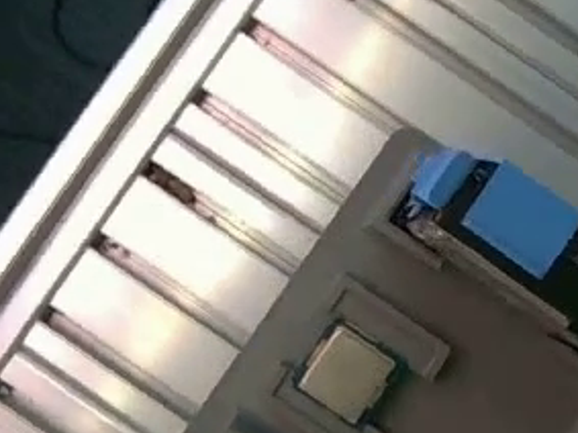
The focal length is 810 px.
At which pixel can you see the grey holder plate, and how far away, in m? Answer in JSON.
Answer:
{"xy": [515, 413], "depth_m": 0.352}

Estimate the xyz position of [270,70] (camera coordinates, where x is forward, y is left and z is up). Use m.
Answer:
(0.374, 0.008, 0.067)

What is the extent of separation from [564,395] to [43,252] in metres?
0.244

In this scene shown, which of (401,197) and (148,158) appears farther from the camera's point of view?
(148,158)

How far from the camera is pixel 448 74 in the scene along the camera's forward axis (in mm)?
367

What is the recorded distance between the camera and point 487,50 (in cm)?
36.6

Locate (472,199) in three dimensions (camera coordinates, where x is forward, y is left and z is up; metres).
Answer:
(0.209, -0.048, 0.005)

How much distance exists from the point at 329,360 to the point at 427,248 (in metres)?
0.067

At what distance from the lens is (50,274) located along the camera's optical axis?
0.381 meters

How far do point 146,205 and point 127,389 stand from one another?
0.084 m

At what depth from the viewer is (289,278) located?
371 millimetres

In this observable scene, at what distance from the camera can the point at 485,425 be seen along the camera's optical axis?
1.160 feet

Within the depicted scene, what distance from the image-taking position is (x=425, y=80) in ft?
1.206

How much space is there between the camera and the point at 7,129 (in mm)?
1246

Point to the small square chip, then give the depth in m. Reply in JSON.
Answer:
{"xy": [346, 370], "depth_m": 0.348}

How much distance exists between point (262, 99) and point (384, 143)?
6.0 centimetres

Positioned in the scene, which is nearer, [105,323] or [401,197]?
[401,197]

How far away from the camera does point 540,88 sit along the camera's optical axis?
36.3 centimetres
